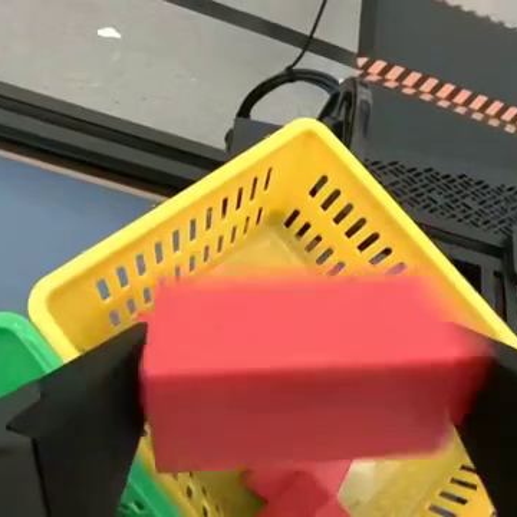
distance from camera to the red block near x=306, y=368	80 millimetres
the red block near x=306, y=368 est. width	36 millimetres
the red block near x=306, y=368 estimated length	62 millimetres
